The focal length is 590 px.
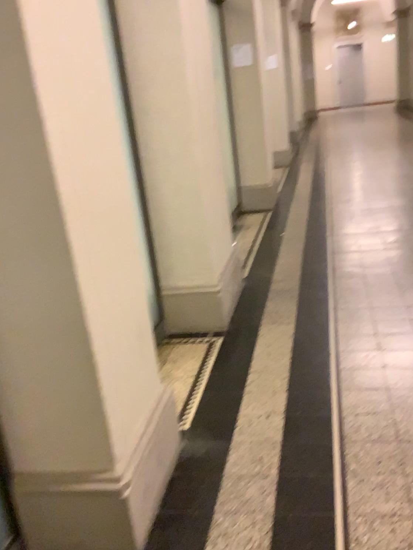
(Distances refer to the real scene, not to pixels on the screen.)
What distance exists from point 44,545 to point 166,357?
1.47 metres

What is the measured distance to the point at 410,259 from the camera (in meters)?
4.39

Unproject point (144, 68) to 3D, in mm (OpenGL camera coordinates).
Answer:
(-320, 1069, -3104)

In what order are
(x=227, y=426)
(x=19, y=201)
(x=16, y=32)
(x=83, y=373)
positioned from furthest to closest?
1. (x=227, y=426)
2. (x=83, y=373)
3. (x=19, y=201)
4. (x=16, y=32)

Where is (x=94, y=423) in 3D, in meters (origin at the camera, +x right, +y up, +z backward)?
(-0.33, -0.43, -1.73)

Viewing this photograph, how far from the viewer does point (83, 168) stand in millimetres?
1792

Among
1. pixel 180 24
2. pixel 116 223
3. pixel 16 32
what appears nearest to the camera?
pixel 16 32

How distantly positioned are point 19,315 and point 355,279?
9.53 feet

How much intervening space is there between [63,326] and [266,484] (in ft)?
3.22

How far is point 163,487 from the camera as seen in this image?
85.1 inches

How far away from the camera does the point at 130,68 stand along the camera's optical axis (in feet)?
10.1

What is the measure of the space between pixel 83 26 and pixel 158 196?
1.49 meters

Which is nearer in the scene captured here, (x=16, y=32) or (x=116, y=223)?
(x=16, y=32)

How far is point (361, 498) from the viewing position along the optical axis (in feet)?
6.47

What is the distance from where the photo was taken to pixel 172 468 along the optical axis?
7.42ft

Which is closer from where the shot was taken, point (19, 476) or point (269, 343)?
point (19, 476)

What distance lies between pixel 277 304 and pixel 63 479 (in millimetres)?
2295

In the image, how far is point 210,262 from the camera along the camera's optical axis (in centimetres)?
365

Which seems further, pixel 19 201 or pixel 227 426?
pixel 227 426

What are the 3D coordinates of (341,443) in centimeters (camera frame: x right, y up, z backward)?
(53, -66, -229)

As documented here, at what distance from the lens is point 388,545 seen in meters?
1.75

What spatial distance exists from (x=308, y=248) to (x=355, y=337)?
182 centimetres

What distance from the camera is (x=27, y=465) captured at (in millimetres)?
1796
